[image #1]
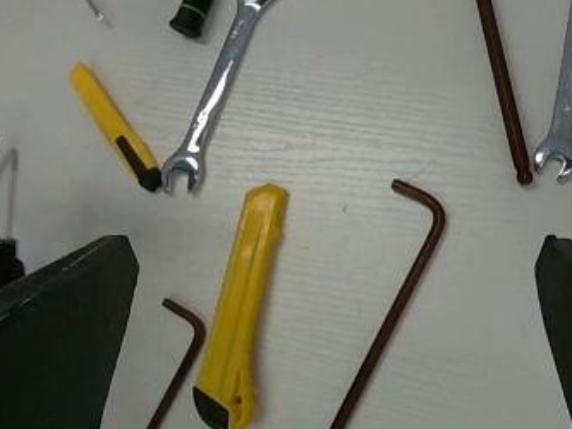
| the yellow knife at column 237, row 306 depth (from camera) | 35 cm |
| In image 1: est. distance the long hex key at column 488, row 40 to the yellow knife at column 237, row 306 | 19 cm |
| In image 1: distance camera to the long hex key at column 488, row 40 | 34 cm |
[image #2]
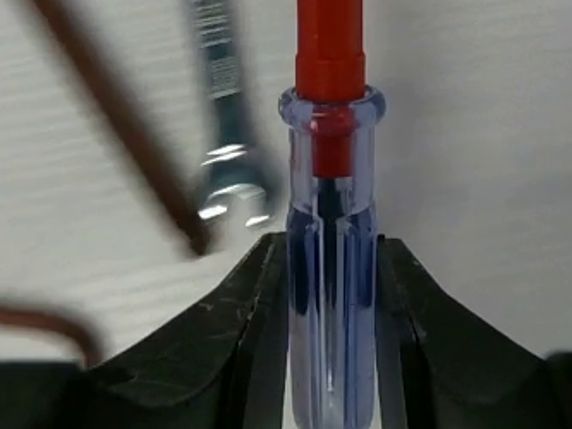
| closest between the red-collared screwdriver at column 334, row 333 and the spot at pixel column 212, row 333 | The spot at pixel column 212, row 333 |
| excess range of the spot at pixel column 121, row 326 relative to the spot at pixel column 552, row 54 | 4 cm |
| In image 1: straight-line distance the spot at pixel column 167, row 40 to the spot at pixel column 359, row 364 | 22 cm |
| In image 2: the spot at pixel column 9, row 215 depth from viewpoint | 19 cm |
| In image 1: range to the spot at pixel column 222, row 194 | 38 cm |
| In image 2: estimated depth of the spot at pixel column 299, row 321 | 14 cm |
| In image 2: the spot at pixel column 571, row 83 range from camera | 16 cm |
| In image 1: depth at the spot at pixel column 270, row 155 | 37 cm |
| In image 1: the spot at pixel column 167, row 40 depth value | 41 cm |
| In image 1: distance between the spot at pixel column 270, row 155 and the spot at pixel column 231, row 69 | 6 cm |
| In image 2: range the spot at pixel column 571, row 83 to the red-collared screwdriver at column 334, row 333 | 8 cm |
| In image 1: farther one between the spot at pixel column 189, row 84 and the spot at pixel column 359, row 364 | The spot at pixel column 189, row 84 |
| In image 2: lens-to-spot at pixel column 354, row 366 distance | 14 cm |
